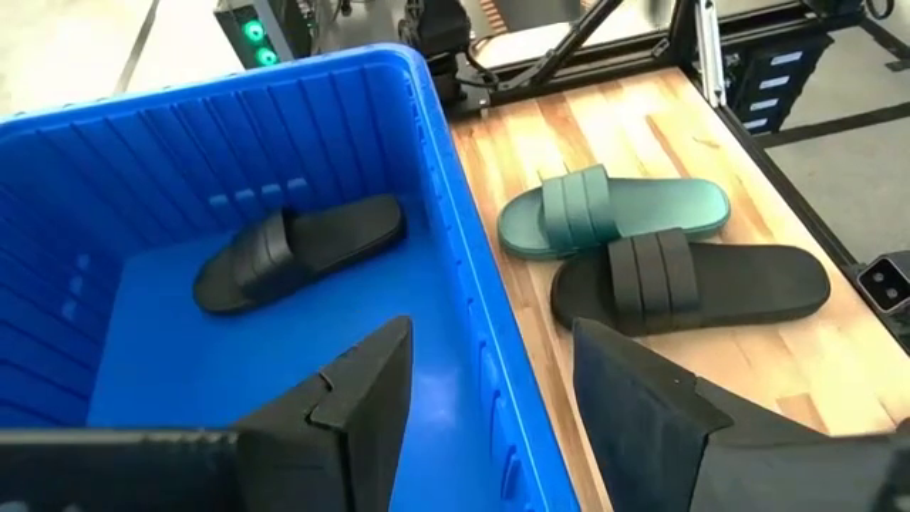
### Swiping the sage green slide at x=589, y=208 away from the gripper: right or left, from the camera's view?
right

### Would taping a card over the right half of the image leave the black slide at x=656, y=285 mostly uncovered?
no

### After a vertical cut through the gripper's center, which piece, right or left, should I keep to hold on to the sage green slide at x=589, y=208?
right

